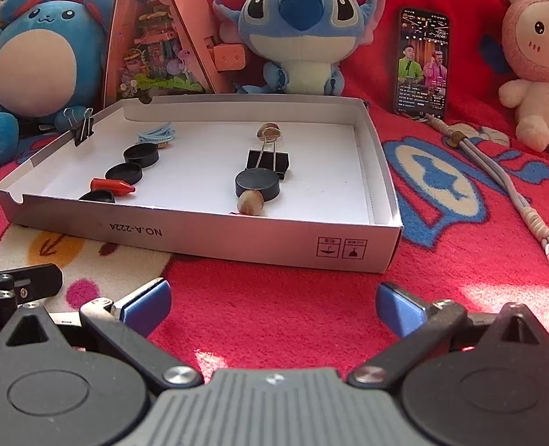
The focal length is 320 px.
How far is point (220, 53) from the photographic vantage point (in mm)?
360

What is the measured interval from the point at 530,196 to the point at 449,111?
204mm

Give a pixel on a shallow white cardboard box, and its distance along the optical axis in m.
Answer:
(237, 238), 0.177 m

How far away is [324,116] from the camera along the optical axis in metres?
0.35

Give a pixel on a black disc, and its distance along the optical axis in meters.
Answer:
(259, 184), 0.236 meters

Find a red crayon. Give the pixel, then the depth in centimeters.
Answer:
(112, 186), 23.5 centimeters

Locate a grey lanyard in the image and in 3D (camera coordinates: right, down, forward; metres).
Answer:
(507, 183), at (0.209, -0.032, 0.236)

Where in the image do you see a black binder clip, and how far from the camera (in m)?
(268, 161), 0.263 m

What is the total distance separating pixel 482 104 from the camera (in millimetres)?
372

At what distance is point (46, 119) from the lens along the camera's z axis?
37.1 centimetres

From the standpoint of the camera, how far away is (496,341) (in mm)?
63

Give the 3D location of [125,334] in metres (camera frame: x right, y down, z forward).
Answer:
(-0.036, 0.028, 0.071)

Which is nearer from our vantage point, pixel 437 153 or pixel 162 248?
pixel 162 248

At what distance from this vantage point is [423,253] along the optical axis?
192 millimetres

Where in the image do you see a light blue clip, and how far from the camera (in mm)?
(156, 131), 319 mm

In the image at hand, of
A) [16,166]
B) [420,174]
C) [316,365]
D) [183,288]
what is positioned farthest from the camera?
[16,166]

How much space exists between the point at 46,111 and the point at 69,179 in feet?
0.63

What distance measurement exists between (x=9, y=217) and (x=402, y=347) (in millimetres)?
289

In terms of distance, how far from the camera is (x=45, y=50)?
29.9 centimetres

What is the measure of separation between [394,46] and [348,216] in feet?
1.03

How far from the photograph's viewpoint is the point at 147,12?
32.6cm

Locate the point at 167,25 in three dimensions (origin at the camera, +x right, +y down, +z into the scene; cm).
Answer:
(-13.3, -24.1, 33.2)

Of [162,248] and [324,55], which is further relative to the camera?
[324,55]
